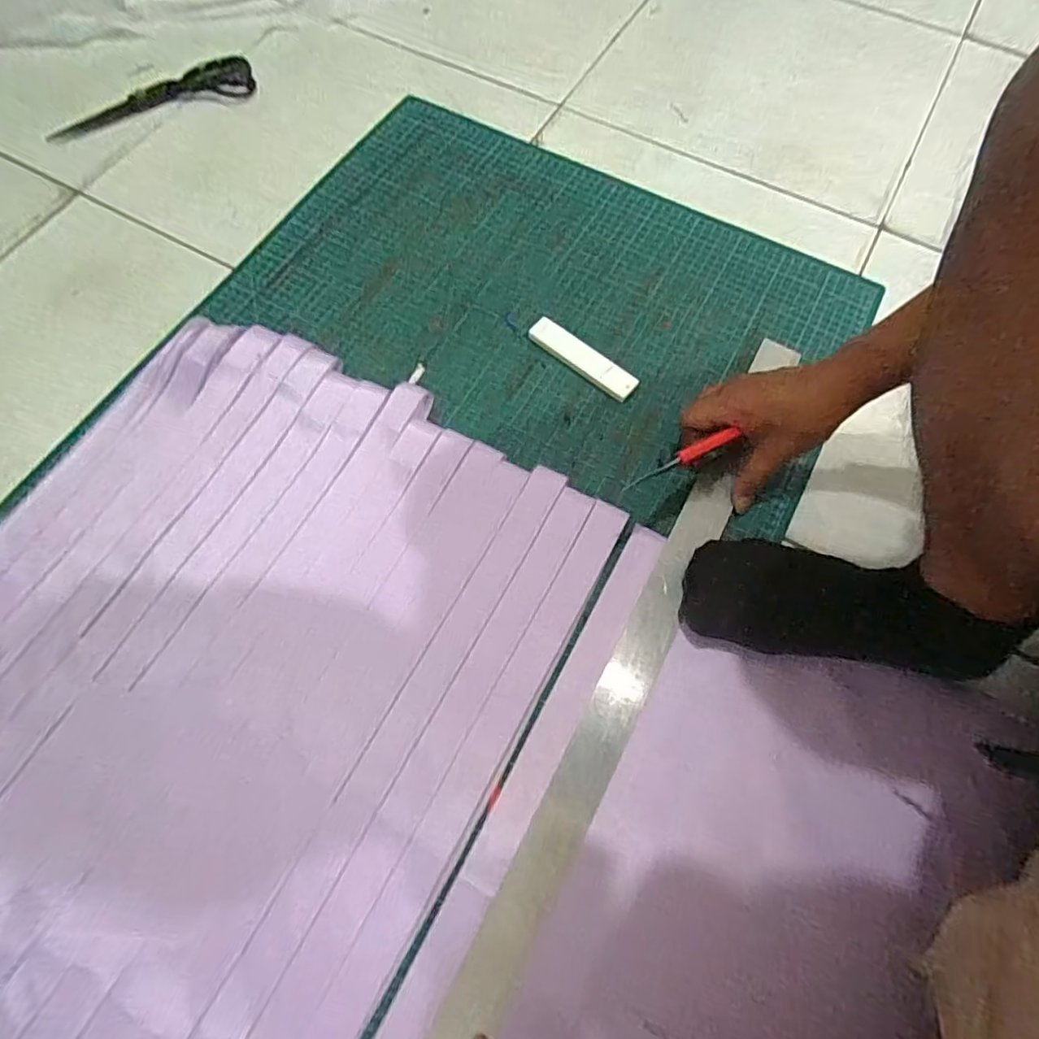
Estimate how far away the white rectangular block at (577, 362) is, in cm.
54.6
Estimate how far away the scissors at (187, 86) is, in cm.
66.9
